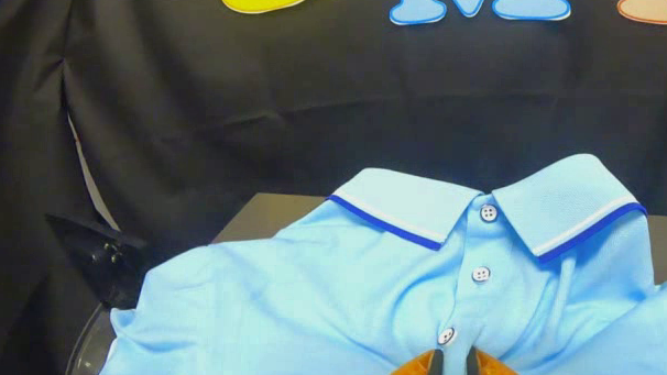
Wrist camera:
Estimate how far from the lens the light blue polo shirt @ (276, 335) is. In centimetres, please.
16.3 centimetres
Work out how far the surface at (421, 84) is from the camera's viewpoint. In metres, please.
0.685 metres
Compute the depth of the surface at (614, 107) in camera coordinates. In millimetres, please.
556 millimetres
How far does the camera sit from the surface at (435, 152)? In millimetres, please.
747 millimetres
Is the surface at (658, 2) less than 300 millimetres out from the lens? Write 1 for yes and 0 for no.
0
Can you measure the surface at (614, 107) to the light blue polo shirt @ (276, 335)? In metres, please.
0.778 metres
